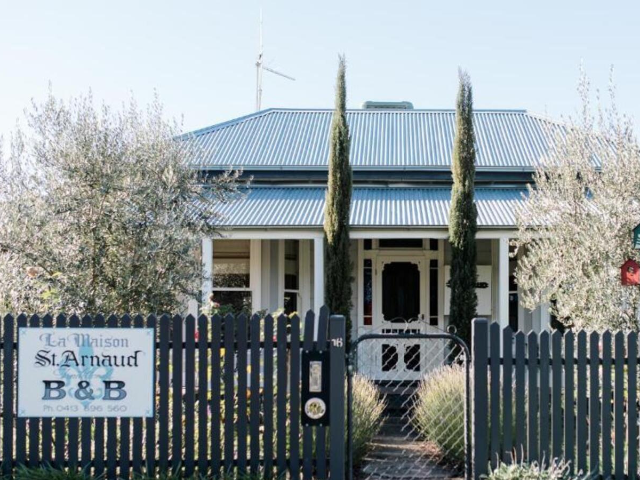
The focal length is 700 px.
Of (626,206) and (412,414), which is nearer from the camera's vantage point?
(626,206)

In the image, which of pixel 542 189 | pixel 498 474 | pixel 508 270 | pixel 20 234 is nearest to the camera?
pixel 498 474

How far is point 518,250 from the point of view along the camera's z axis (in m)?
13.8

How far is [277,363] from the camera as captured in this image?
585 cm

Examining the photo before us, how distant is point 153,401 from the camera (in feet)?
19.3

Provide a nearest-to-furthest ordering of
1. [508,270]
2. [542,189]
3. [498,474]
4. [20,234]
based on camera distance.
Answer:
[498,474] → [20,234] → [542,189] → [508,270]

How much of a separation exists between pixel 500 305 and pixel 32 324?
25.6 feet

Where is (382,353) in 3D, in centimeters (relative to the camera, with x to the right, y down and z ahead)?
(111, 202, 1241)

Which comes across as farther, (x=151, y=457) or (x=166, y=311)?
(x=166, y=311)

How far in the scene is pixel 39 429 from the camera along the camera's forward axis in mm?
6045

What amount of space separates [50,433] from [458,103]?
8777 millimetres

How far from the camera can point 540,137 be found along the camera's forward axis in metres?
15.8

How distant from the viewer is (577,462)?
5.61 m

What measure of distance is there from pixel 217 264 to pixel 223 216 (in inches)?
133

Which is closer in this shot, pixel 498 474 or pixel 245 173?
pixel 498 474

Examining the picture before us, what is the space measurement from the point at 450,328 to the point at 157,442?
701 cm

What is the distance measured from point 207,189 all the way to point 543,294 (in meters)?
4.81

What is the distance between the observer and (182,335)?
594cm

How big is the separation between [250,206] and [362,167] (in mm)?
2669

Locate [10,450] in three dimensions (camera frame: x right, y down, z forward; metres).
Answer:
(-2.55, 1.74, 6.00)

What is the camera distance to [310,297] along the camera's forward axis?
14044 millimetres

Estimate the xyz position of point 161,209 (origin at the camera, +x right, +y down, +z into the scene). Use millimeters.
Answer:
(-1762, -336, 7976)

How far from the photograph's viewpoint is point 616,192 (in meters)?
7.88
